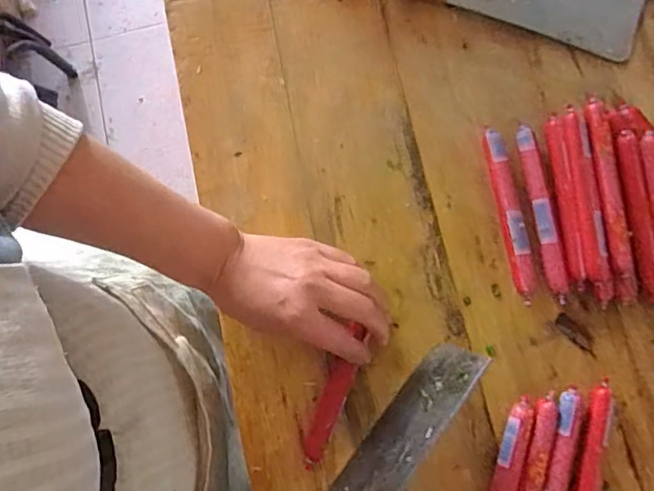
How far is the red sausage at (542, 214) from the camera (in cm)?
43.5
